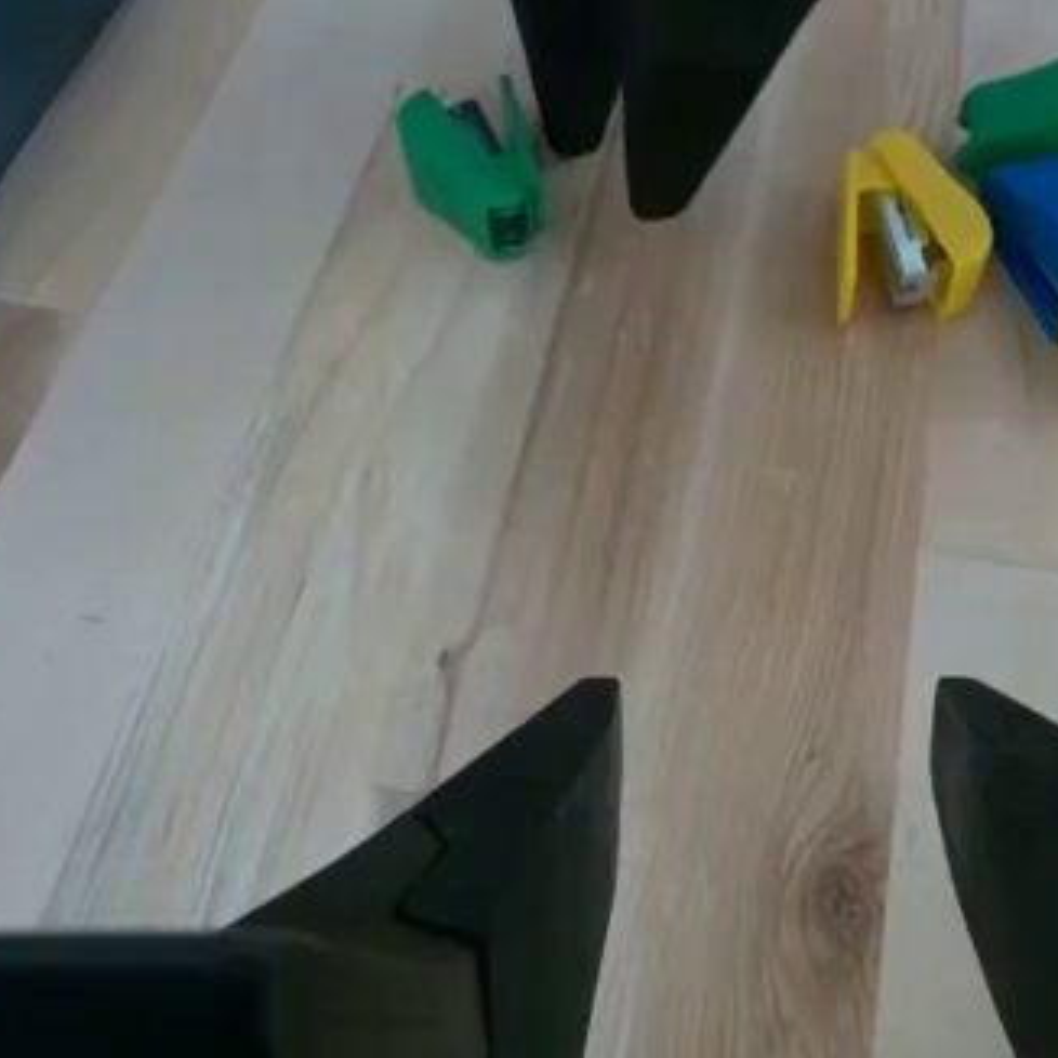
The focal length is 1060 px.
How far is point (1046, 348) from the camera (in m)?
0.21
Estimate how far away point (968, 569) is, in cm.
19.0
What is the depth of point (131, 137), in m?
0.24
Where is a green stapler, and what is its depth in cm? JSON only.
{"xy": [472, 167], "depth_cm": 21.8}
